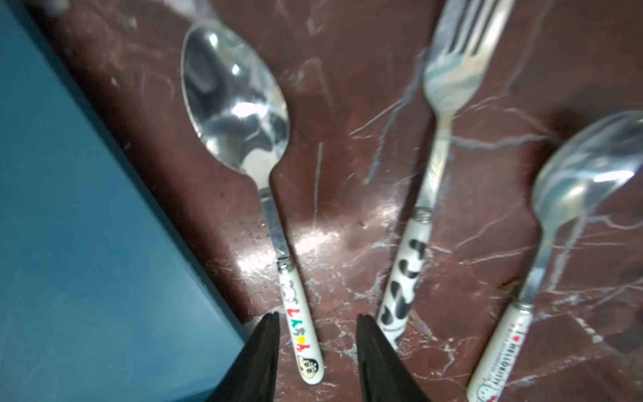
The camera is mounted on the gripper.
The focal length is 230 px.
Input: In the tool frame, what's the up-or-down component of the offset to the fork at column 470, row 28 from the tool axis?
(A) 10 centimetres down (B) 10 centimetres up
Output: (B) 10 centimetres up
Input: Do you know how far the fingertips are from the blue tray at column 119, row 325?
(A) 6 centimetres (B) 26 centimetres (C) 53 centimetres (D) 13 centimetres
Output: (D) 13 centimetres
Input: Would a 6.9 centimetres advance of the TCP along its approach vector fall short of the spoon at column 233, row 98?
(A) No (B) Yes
Output: (A) No
